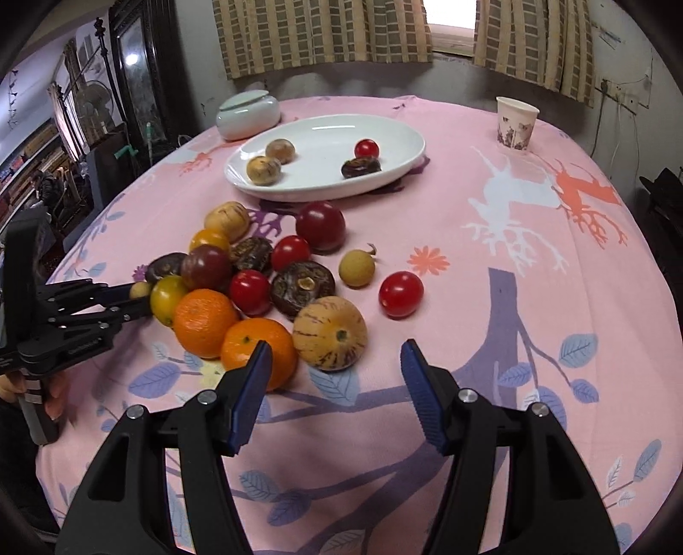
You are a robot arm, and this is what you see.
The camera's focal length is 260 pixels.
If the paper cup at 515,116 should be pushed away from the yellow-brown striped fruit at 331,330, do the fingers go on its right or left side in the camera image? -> Left
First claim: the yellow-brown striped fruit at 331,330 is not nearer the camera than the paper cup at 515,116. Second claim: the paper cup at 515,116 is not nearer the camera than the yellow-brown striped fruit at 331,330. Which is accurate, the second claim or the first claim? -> The second claim
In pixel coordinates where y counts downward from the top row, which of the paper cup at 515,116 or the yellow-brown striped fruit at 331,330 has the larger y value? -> The yellow-brown striped fruit
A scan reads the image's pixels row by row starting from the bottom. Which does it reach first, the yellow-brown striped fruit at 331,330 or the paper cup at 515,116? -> The yellow-brown striped fruit
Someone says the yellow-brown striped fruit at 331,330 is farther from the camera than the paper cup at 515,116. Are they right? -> No
